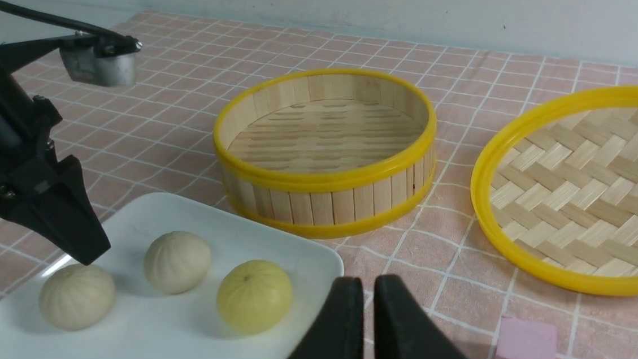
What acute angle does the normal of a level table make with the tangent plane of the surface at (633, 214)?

about 71 degrees

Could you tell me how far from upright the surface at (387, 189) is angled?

about 1 degree

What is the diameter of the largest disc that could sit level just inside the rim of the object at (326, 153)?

about 21.8 cm

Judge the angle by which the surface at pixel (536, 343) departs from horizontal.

about 1 degree

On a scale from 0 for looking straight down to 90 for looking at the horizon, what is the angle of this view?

about 55 degrees

